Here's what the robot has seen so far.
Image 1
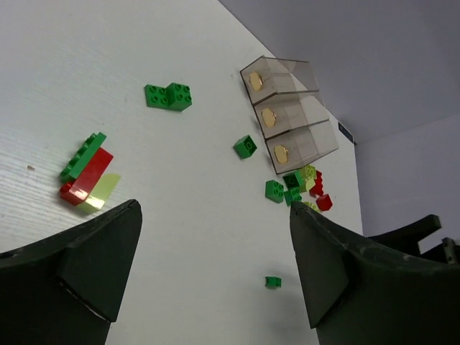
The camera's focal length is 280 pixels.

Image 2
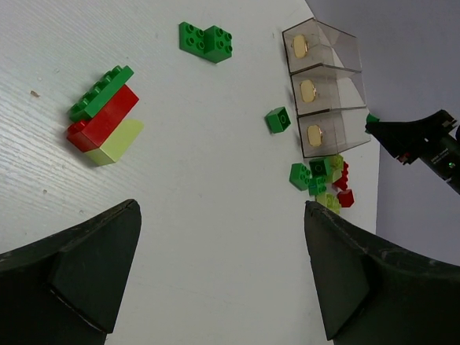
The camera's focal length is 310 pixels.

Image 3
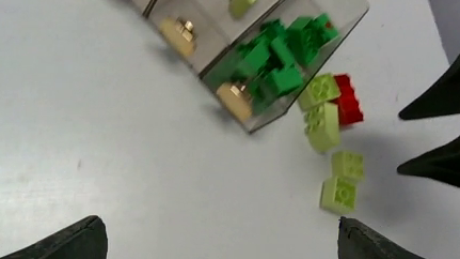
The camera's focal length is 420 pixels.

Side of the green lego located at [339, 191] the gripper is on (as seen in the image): left
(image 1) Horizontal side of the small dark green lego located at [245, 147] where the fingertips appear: left
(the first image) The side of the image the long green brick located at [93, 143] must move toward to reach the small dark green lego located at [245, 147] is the right.
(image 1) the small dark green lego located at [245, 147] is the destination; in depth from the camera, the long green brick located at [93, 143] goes farther
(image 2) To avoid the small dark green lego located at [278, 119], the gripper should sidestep left.
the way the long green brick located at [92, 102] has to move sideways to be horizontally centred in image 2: right.
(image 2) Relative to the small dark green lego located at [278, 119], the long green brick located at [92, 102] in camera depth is closer.
